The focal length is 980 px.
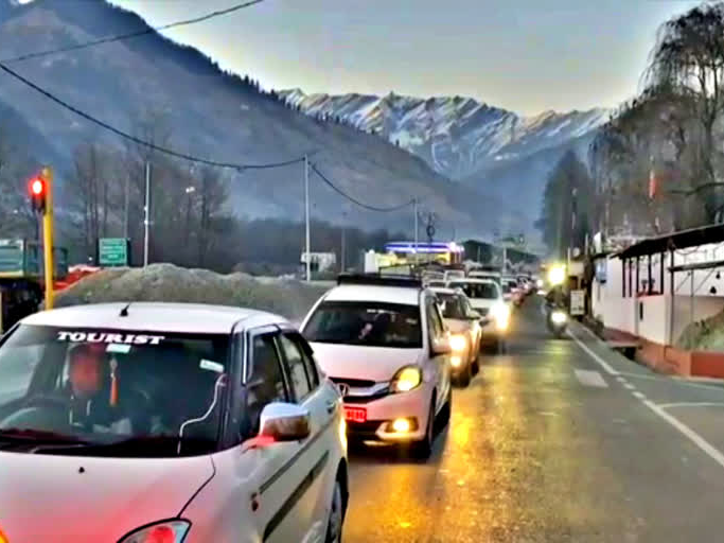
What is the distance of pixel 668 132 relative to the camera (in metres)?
33.7

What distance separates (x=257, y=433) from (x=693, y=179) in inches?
1211

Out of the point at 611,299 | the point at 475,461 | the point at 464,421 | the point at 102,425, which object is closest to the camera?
the point at 102,425

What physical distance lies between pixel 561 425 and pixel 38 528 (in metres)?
10.3

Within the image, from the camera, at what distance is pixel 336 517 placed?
20.2 ft

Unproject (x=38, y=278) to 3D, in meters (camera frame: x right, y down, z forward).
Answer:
(-13.37, 0.29, 40.42)

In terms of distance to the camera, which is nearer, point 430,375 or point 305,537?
point 305,537

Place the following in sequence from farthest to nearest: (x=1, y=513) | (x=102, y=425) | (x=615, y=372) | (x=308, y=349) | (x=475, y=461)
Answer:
(x=615, y=372) > (x=475, y=461) > (x=308, y=349) > (x=102, y=425) > (x=1, y=513)

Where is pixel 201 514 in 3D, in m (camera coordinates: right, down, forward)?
(-0.61, 0.93, 3.74)

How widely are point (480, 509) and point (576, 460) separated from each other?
108 inches

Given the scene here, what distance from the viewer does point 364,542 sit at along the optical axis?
686 centimetres

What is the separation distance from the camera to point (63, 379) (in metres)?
5.00

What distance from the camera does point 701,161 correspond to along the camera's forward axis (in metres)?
32.5

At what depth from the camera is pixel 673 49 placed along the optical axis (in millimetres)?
32258

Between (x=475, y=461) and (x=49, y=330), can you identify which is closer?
(x=49, y=330)

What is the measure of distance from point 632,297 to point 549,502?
3436 cm

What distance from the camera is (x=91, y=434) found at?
4527 mm

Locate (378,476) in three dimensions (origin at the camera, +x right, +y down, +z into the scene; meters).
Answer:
(0.16, 1.93, 9.21)

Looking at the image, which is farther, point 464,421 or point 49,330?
point 464,421

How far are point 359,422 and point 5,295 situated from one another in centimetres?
3148

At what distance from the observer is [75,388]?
488 cm

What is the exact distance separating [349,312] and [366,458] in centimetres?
245

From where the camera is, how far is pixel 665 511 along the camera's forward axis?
805 centimetres
